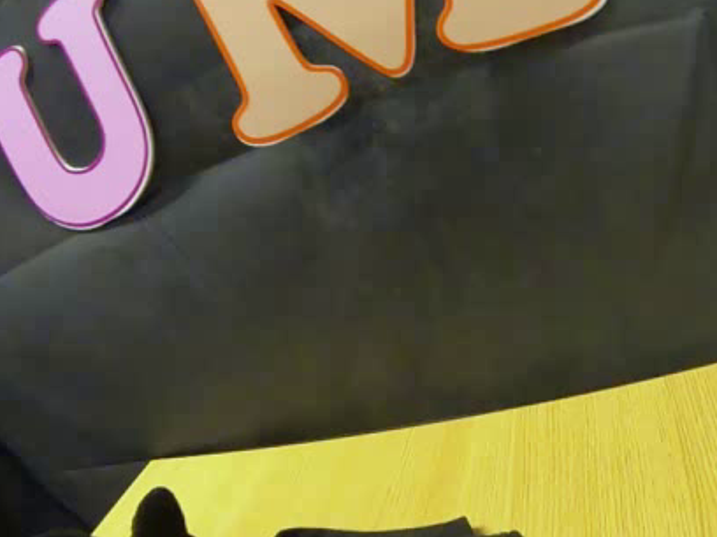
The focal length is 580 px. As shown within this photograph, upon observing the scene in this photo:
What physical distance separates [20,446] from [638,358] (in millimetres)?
1057

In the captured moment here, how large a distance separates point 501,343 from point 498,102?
26.6cm

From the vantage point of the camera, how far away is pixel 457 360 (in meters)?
0.589

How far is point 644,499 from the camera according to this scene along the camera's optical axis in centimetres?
35.4

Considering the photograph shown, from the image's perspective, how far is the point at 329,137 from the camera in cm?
54.3

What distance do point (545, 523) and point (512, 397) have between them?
0.217m

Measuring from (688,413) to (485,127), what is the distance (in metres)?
0.331

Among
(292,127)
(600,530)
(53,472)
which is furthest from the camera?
(53,472)

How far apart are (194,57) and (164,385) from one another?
0.467m

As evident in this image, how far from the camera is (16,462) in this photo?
96.3cm

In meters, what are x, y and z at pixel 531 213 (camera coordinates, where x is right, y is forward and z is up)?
(0.155, 0.509, 0.061)

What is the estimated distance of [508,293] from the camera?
544mm

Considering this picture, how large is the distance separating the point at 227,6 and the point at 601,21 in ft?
1.126

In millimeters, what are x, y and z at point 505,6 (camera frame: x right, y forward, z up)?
(116, 445, 263)

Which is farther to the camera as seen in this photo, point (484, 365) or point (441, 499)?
point (484, 365)

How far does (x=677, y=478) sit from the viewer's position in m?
0.354

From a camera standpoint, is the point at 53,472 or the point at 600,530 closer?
the point at 600,530

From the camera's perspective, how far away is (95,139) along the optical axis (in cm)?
61.8

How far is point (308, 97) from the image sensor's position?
1.752 feet

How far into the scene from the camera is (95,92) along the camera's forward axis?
59.4 centimetres

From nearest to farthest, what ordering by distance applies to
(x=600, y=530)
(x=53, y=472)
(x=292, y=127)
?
(x=600, y=530) → (x=292, y=127) → (x=53, y=472)

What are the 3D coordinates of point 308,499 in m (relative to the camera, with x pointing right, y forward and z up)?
(-0.056, 0.552, -0.265)

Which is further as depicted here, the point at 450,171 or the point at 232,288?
the point at 232,288
